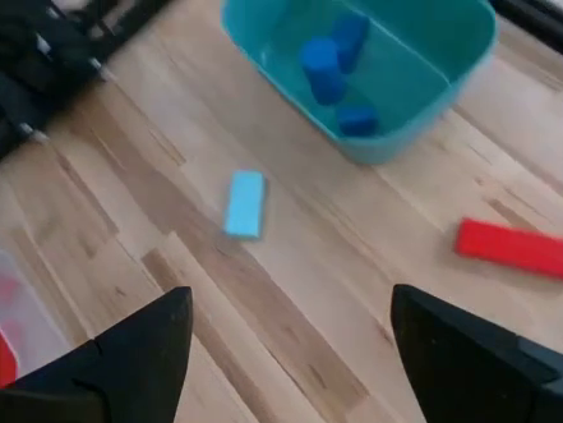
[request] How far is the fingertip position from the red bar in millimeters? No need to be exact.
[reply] My estimate: 287 mm.
